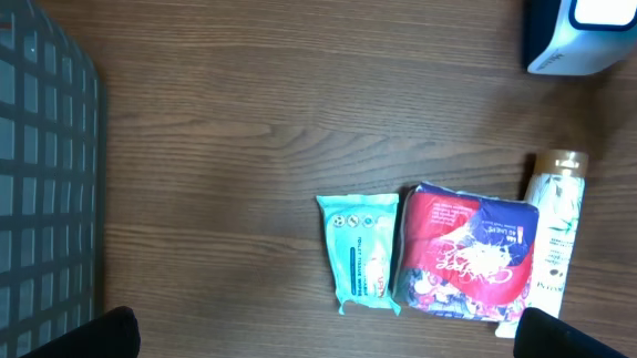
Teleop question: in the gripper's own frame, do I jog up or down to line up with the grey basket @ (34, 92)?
up
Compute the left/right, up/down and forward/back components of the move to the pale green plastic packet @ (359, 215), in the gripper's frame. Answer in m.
right by 0.04 metres, down by 0.11 metres, forward by 0.26 metres
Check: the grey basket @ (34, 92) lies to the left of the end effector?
yes
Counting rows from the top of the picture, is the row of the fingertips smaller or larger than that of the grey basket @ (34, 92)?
larger
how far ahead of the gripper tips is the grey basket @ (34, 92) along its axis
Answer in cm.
19 centimetres
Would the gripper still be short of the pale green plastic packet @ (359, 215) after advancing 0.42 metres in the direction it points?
no
